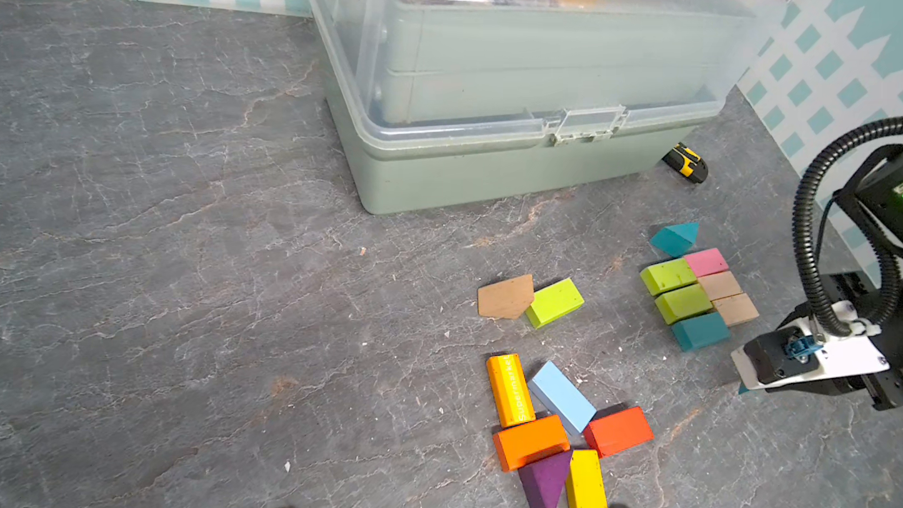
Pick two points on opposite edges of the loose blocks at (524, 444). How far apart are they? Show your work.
Actual size ≈ 6.2 cm
Edge pixels: (498, 453), (565, 432)
Size in pixels = √((565 - 498)² + (453 - 432)²) = 70 px
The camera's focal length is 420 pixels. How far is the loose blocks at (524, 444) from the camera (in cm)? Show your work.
Distance = focal length · actual size / size in pixels = 420 · 6.2 / 70 = 37.2 cm
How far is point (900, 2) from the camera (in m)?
0.596
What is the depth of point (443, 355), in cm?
38.2
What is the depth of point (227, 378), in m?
0.329
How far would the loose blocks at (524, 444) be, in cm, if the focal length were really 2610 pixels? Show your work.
Distance = focal length · actual size / size in pixels = 2610 · 6.2 / 70 = 231.2 cm
